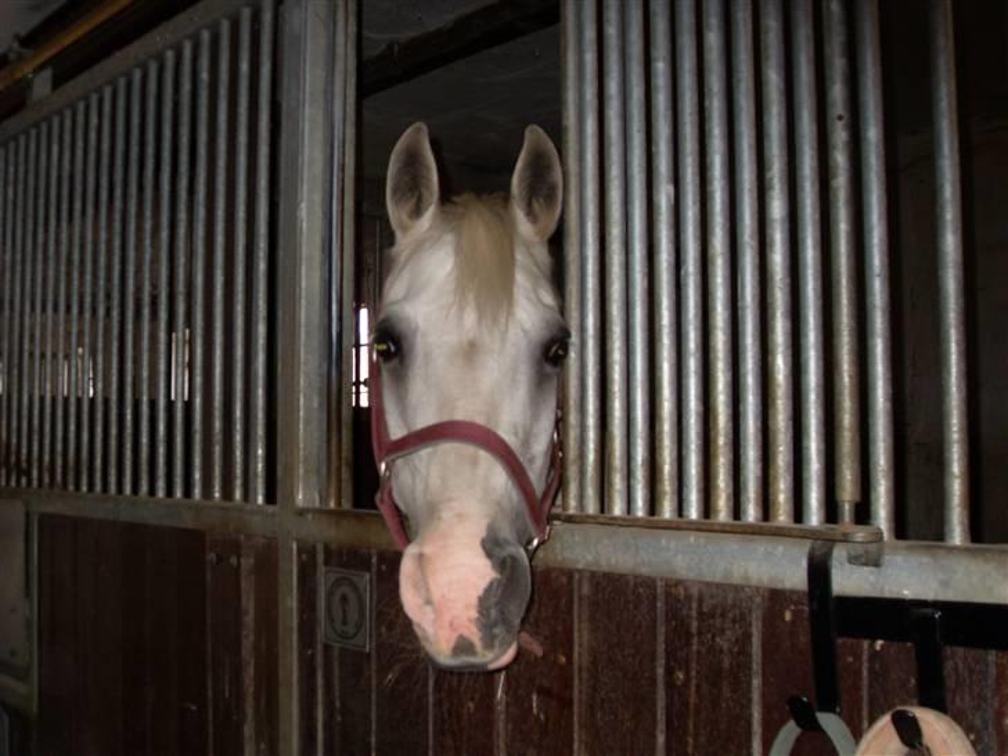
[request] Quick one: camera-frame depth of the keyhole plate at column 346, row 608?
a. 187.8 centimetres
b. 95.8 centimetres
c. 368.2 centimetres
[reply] a.
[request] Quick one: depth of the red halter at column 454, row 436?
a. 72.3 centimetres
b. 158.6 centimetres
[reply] b.
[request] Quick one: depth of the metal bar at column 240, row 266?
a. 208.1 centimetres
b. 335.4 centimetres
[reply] a.
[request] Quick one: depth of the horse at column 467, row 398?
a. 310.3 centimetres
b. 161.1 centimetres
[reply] b.
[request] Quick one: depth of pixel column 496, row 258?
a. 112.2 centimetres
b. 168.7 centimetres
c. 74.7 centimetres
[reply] b.
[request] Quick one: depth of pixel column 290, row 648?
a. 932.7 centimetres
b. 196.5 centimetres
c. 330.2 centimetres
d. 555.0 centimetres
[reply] b.
